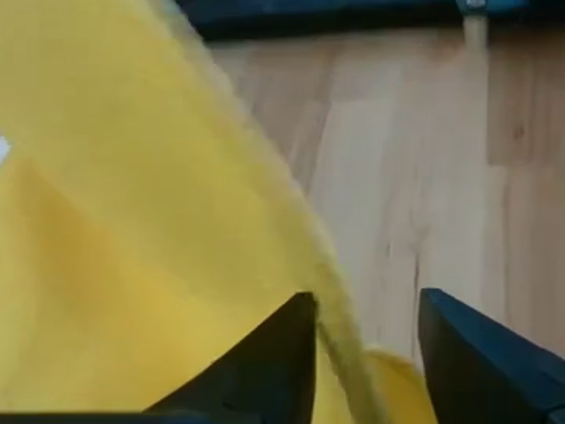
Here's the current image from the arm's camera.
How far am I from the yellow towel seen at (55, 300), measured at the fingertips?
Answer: About 14.2 centimetres.
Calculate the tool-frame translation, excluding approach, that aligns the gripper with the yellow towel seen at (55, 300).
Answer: 11.3 centimetres left / 3.9 centimetres down.
